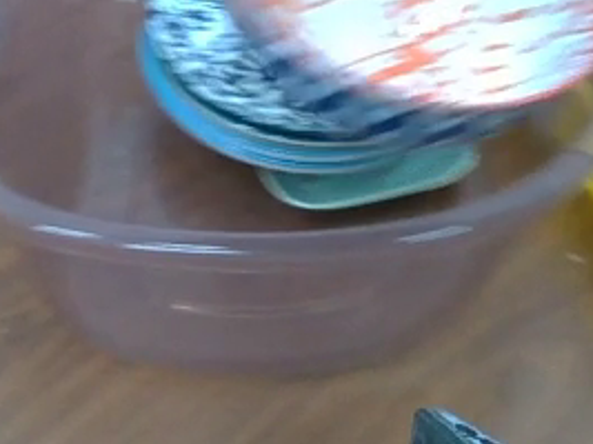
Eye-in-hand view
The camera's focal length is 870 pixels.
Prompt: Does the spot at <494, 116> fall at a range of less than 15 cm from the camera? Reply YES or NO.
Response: NO

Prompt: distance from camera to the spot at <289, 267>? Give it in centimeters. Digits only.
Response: 33.5

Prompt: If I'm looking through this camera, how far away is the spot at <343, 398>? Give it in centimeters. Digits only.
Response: 47.1

